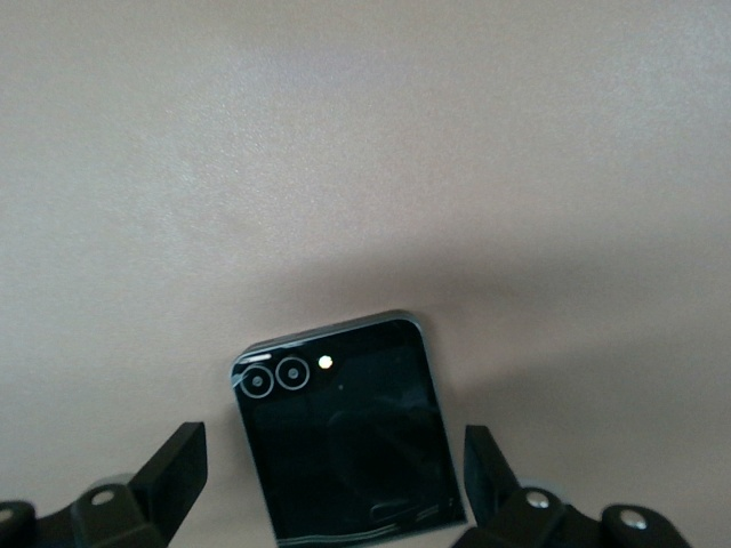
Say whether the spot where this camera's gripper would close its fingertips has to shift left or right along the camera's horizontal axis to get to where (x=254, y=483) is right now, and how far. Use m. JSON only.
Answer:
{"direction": "left", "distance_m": 0.035}

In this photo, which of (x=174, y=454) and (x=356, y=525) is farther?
(x=356, y=525)

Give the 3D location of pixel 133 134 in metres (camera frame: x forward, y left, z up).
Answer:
(0.166, 0.089, 0.054)

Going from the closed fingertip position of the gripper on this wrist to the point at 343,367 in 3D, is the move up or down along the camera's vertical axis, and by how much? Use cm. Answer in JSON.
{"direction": "up", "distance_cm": 2.6}

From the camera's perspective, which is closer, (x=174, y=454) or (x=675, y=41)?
(x=174, y=454)

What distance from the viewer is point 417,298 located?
17.2 cm

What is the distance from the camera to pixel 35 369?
174 millimetres

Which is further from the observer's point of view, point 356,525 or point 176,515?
point 356,525

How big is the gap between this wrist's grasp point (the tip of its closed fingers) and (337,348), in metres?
0.033

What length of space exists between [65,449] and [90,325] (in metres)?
0.052

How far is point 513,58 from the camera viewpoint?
0.539 feet

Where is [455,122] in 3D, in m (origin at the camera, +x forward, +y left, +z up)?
(0.166, -0.033, 0.058)

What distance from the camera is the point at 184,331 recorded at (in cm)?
17.2

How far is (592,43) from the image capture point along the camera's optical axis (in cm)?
16.4

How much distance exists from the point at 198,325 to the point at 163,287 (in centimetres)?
2.0

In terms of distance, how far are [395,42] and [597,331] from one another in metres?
0.136

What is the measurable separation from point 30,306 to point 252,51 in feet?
0.431

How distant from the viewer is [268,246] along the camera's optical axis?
170 millimetres

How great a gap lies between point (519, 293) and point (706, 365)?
81mm

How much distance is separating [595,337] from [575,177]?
63 mm

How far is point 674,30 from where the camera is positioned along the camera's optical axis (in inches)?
6.44

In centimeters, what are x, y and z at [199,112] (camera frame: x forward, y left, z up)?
(16.6, 6.4, 6.2)

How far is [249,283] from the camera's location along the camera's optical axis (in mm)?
171

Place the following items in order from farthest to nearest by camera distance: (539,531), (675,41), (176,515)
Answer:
(675,41), (176,515), (539,531)

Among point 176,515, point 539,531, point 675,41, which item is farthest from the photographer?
point 675,41

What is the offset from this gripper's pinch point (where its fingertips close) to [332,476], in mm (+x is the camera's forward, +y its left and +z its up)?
(5, 3, -17)

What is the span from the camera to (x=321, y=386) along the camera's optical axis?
16.5 cm
